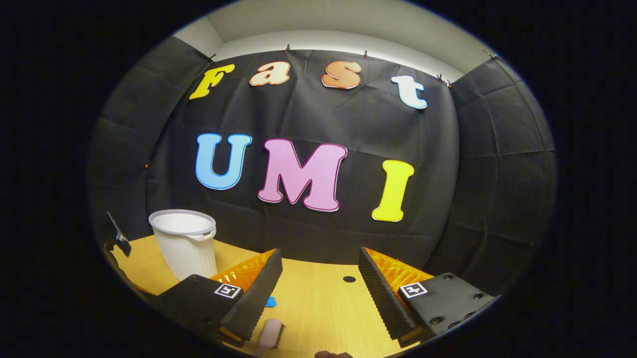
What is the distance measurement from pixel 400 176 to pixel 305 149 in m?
0.46

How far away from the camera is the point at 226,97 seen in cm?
65.0

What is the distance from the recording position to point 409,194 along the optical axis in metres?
0.67

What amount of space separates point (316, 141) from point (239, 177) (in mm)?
394

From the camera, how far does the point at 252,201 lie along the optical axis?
2.180 feet

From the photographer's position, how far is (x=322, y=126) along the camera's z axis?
0.67 metres

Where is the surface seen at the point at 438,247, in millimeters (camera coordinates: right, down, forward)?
(671, 415, 639)

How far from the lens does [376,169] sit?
2.199 feet

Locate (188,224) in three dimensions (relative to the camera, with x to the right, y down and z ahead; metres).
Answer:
(-0.478, 0.172, 0.417)

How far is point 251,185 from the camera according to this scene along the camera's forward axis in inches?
26.12

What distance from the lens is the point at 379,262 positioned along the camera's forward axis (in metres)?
0.11

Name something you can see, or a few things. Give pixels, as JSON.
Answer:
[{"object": "white bin", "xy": [184, 243]}, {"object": "blue scrap", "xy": [271, 302]}, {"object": "broom", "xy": [268, 336]}]

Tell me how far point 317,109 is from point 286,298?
0.86m

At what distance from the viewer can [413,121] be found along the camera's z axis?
683 millimetres

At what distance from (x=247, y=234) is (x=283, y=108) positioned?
0.70 m
